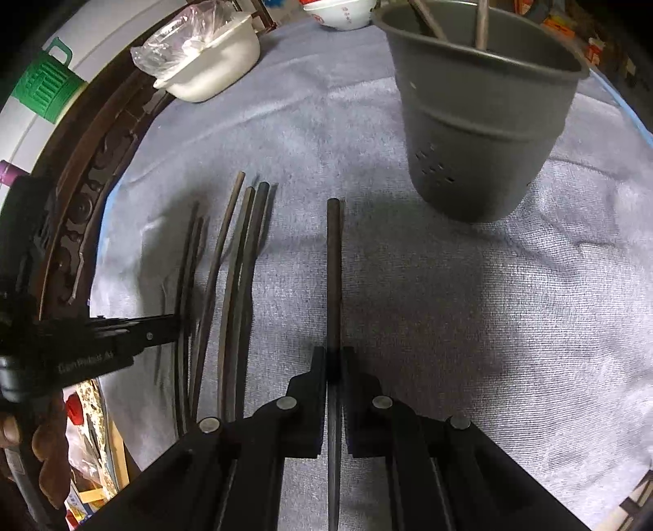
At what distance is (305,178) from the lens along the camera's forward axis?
0.161m

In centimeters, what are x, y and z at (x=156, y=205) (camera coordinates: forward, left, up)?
(22.8, 20.3, 9.5)

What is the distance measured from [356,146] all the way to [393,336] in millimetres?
128

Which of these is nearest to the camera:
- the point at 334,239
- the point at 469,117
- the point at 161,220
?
the point at 469,117

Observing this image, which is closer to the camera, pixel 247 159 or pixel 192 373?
pixel 192 373

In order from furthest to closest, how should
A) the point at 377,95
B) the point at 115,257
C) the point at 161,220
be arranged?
the point at 115,257 → the point at 161,220 → the point at 377,95

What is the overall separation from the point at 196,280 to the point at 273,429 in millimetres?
147

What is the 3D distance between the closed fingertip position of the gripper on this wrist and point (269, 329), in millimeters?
42

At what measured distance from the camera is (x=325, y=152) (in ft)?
0.528

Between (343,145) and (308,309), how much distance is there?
11.6 centimetres

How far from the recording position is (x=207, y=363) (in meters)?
0.156

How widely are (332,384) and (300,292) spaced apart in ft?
0.178

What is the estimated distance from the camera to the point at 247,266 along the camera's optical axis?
15.6 centimetres

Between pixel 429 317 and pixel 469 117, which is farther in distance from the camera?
pixel 429 317

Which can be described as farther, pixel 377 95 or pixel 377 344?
pixel 377 95

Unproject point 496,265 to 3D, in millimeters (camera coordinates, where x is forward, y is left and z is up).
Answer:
(109, -85, 12)

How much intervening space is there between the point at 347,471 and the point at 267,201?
0.180 m

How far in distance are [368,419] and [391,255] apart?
0.086 metres

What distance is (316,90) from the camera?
18.5 centimetres

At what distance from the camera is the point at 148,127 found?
0.340 m

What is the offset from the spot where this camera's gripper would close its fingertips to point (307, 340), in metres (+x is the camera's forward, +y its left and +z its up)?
(0.006, 0.014, 0.008)

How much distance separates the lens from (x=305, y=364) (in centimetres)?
13.3

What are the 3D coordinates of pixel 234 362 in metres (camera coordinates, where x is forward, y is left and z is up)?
(0.148, 0.062, -0.048)

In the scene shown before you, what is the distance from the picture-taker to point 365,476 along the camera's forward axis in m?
0.109

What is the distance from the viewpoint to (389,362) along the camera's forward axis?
12.0 cm

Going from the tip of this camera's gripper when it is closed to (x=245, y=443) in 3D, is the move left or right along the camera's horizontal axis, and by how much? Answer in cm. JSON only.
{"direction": "left", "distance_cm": 2.4}

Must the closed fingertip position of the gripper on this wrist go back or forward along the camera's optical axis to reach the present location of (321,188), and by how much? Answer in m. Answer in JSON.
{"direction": "forward", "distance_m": 0.025}
